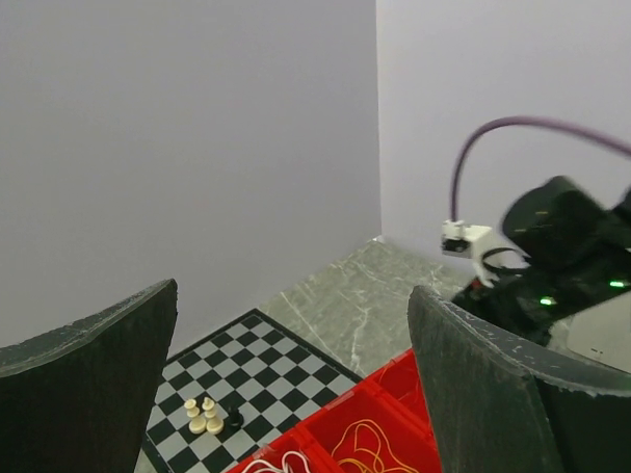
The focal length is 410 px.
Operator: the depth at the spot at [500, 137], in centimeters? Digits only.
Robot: 80.4
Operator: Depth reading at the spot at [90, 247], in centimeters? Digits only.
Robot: 63.8
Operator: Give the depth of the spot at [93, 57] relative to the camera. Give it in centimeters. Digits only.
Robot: 56.8
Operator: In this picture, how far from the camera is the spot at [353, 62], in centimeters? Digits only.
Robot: 89.8
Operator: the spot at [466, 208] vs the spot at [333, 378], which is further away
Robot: spot at [466, 208]
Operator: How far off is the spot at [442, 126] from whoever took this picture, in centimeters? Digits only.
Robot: 88.9
